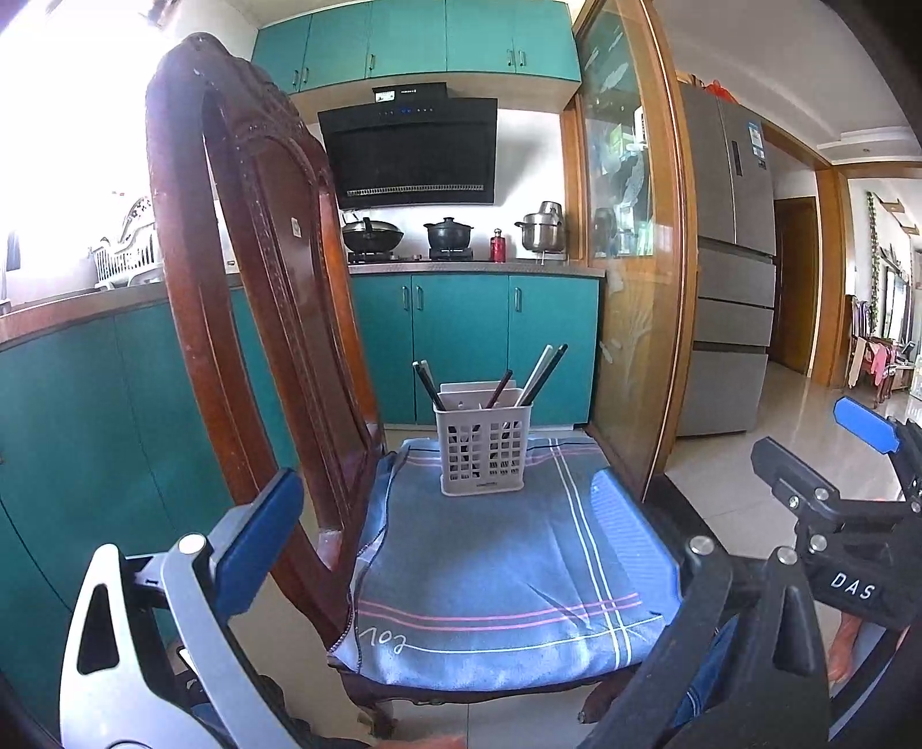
Prompt: Could you tell me the width of the white slotted utensil basket? (in metres)
Response: 0.131 m

Prompt: Report the depth value at the white slotted utensil basket. (in metres)
Response: 0.514 m

Prompt: what is distance of the blue cloth at pixel (x=488, y=591) to the camera
(in metres)
Response: 0.348 m

